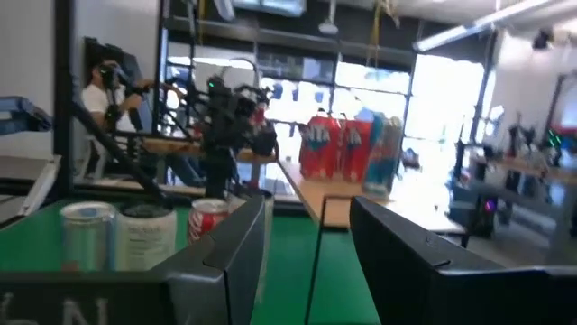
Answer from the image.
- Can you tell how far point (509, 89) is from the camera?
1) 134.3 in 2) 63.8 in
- 1) 134.3 in
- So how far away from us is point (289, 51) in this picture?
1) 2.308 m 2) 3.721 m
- 2) 3.721 m
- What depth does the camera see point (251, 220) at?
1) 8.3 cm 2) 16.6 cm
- 1) 8.3 cm
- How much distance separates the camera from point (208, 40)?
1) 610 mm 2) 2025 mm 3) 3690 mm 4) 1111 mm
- 3) 3690 mm
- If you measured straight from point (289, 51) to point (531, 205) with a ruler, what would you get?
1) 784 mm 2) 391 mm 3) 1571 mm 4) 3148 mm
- 4) 3148 mm
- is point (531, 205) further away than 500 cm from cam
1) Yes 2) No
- 2) No
